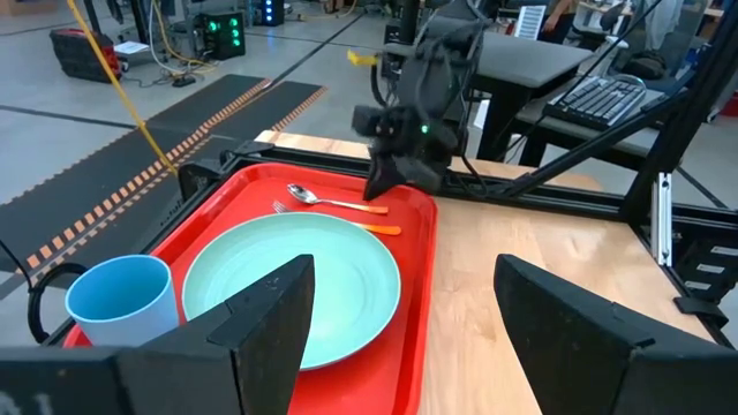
Input: Answer with one object name: which is farther from the gripper's fingertips, the blue cup located at (121,303) or the red tray located at (367,384)?
Output: blue cup
Input: Which way, left or right, should the blue cup located at (121,303) be dragged across the image to reach the teal plate located at (358,272)?
Output: right
Input: Image-space vertical direction needed to move the red tray located at (367,384) onto the teal plate located at (358,272): up or down?
Output: up
